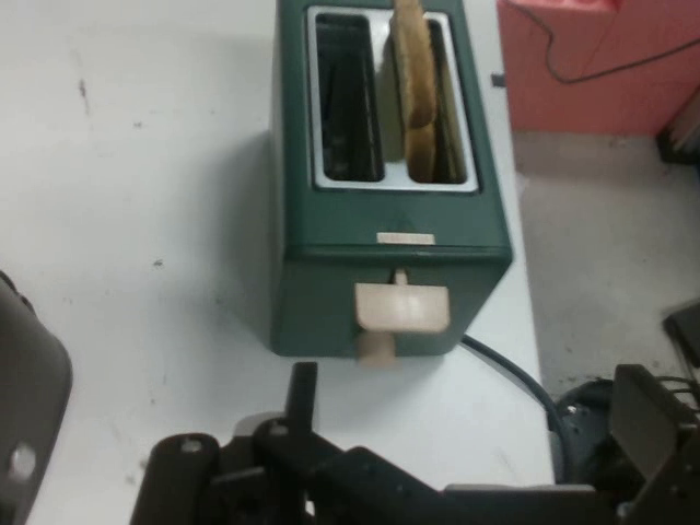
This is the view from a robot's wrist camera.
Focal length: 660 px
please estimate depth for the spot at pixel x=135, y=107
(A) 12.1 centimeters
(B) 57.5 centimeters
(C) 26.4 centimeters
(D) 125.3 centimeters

B

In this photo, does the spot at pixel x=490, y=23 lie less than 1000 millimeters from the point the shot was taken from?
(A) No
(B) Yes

B

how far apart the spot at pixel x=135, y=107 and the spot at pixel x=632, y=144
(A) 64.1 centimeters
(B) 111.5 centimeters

B

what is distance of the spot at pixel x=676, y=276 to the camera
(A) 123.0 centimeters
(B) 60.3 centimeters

A

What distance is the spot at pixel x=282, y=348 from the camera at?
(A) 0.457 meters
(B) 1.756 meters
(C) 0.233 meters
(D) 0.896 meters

A

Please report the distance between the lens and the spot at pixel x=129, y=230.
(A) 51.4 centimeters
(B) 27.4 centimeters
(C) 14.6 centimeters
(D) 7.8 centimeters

A

